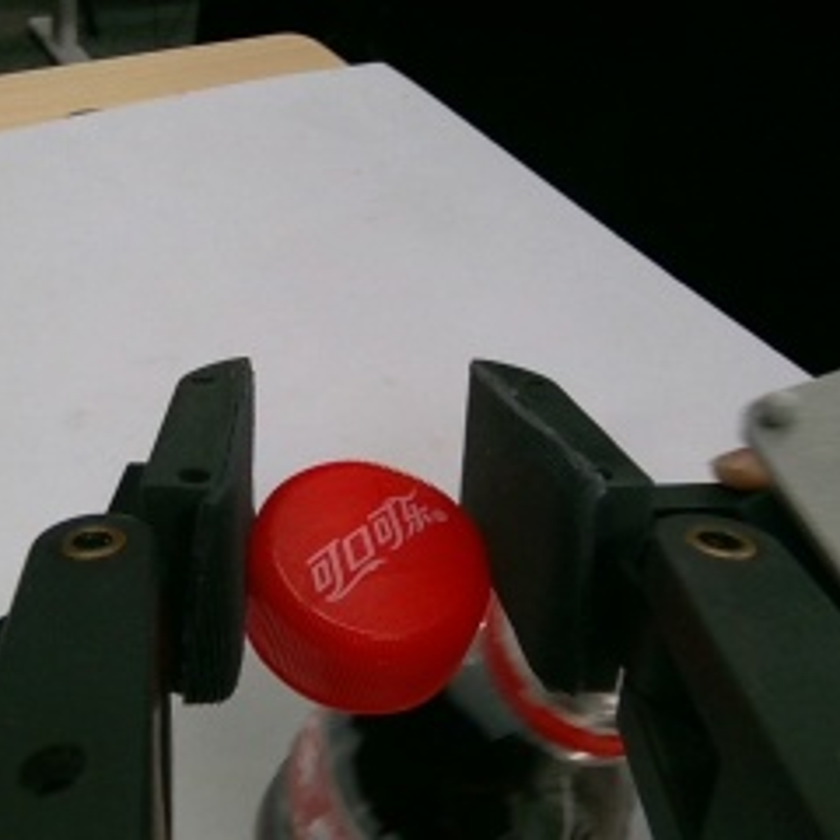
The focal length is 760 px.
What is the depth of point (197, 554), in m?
0.080
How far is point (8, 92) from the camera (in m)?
0.488
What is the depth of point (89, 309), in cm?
37.4
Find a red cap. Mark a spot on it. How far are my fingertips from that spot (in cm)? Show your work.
Where the fingertips would meet: pixel (373, 470), depth ≈ 11.4 cm
Red cap: pixel (365, 582), depth ≈ 9.2 cm
Ahead = object depth − fingertip depth = 9.2 − 11.4 = -2.2 cm
Right of the fingertips ≈ -0.3 cm
Down from the fingertips ≈ 1.2 cm
Distance = √(ahead² + right² + down²) = √((-2.2)² + (-0.3)² + 1.2²) = 2.5 cm
